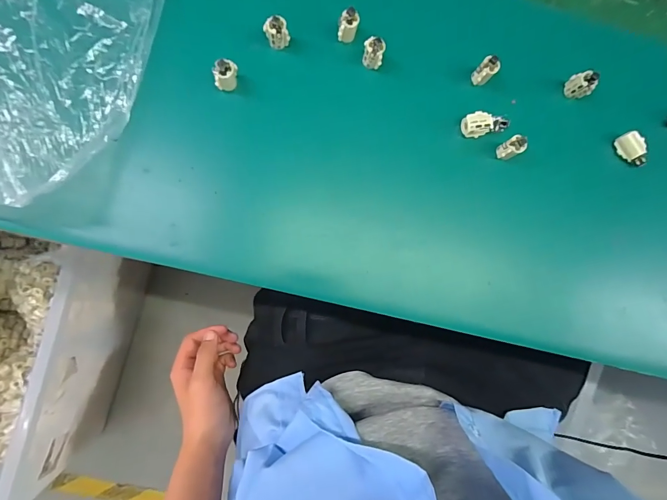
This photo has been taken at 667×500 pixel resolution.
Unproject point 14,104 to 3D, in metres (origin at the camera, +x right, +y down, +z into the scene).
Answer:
(-0.236, -0.107, 0.272)

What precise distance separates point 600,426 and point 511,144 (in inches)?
38.10

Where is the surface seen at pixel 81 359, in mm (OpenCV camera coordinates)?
(-484, 210, 706)

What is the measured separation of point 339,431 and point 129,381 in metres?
0.845

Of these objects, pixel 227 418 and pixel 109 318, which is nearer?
pixel 227 418

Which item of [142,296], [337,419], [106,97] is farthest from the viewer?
[142,296]

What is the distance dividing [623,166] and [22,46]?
506 mm

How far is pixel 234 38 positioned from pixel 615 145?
0.343 m

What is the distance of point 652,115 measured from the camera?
33.5 centimetres

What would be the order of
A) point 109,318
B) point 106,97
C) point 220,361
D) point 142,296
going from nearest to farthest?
point 106,97 → point 220,361 → point 109,318 → point 142,296

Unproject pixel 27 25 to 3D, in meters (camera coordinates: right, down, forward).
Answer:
(-0.230, -0.169, 0.277)

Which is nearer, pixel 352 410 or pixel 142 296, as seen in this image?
pixel 352 410

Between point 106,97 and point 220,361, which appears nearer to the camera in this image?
point 106,97

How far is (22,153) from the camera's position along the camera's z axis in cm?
26.8

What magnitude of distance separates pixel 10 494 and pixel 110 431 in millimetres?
412

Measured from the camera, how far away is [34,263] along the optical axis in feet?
2.374

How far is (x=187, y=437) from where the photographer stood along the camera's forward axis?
0.391 m

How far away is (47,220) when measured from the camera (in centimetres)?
28.2

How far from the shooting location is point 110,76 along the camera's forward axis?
28.1cm

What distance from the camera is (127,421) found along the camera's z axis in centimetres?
94.7

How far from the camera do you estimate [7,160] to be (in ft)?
0.875

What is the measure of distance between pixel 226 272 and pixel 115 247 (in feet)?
0.269

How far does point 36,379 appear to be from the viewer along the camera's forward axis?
556 mm
